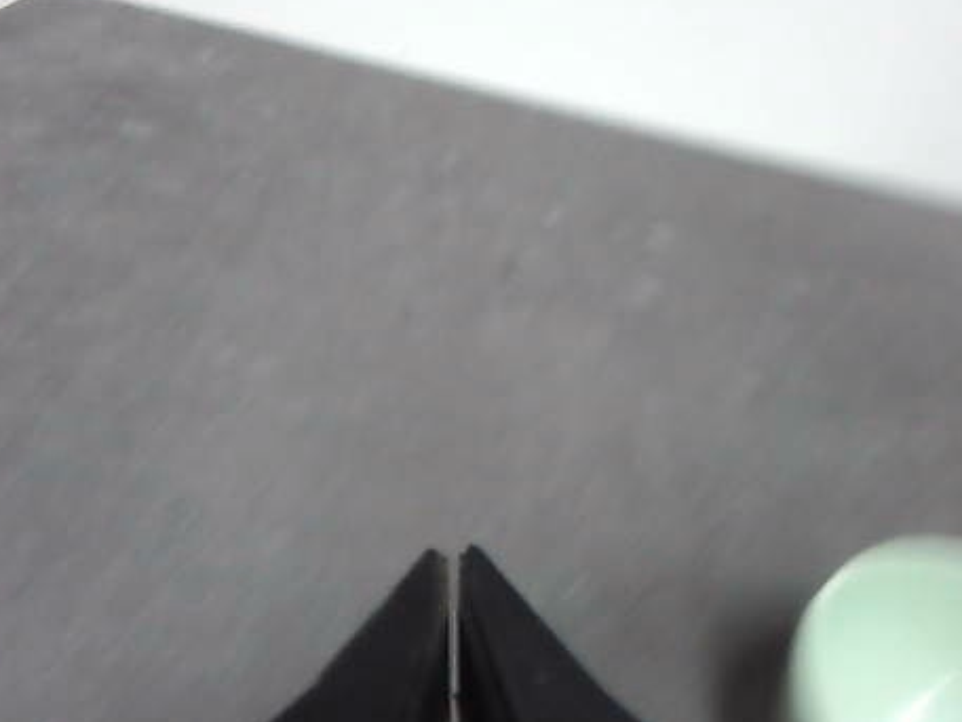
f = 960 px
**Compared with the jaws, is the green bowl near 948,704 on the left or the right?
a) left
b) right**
b) right

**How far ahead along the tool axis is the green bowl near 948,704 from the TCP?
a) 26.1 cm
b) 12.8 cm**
b) 12.8 cm

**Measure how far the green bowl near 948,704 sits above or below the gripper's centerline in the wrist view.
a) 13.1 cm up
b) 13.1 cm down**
b) 13.1 cm down

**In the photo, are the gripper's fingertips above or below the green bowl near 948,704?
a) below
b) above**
b) above

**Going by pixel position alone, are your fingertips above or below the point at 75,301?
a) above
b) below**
b) below

